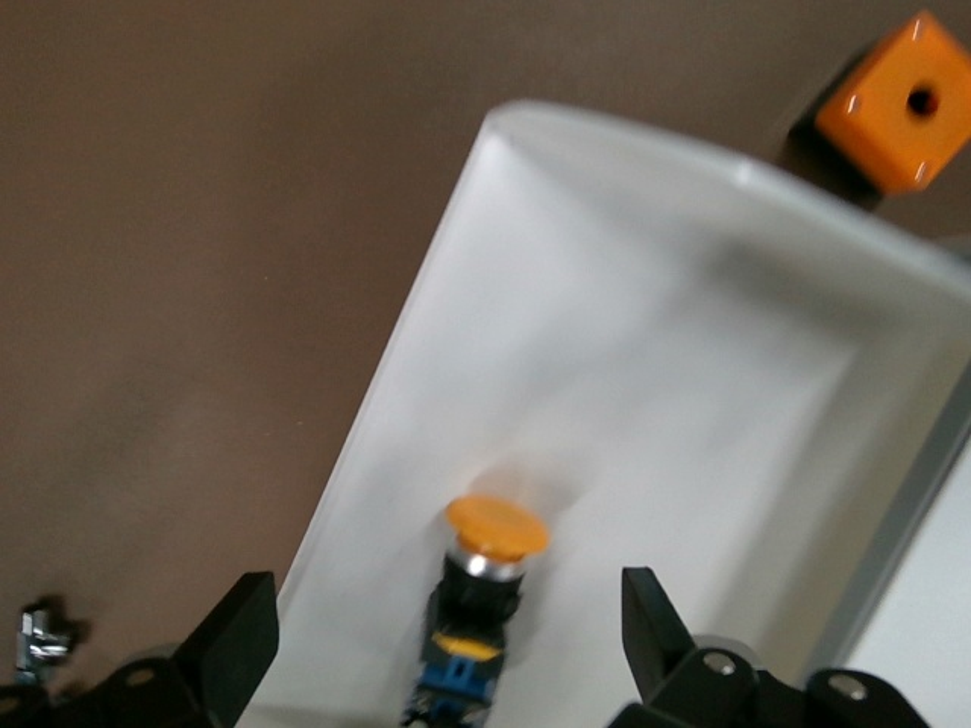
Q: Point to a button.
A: x=498, y=528
